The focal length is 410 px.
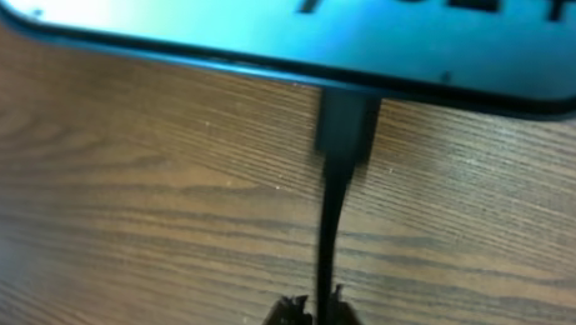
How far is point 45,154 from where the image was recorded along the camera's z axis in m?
0.306

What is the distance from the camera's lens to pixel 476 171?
8.46 inches

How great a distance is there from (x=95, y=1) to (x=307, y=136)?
7.94 inches

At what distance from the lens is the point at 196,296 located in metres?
0.259

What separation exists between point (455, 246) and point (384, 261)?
0.040 meters

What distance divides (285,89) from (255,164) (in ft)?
0.164

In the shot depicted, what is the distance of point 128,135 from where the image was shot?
28.6 centimetres

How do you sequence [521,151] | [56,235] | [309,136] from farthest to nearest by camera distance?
[56,235]
[309,136]
[521,151]

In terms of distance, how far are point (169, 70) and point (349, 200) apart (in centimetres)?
15.0

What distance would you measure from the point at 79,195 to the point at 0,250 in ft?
0.256

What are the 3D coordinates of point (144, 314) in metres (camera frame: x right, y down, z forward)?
(-0.093, 0.099, 0.269)

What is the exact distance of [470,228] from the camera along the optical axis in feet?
0.698

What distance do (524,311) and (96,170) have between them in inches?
11.05

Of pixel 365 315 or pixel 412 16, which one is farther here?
pixel 365 315

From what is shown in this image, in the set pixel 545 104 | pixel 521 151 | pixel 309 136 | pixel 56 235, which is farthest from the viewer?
pixel 56 235

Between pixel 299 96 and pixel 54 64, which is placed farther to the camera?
pixel 54 64

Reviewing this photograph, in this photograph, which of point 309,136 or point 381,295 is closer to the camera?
point 381,295

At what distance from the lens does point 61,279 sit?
29.1 cm

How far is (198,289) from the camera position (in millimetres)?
259

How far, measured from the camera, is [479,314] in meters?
0.207

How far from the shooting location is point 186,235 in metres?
0.265

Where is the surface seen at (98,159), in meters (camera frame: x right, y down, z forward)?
(-0.130, -0.002, 0.292)

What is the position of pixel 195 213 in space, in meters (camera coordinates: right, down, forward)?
(-0.058, 0.033, 0.265)
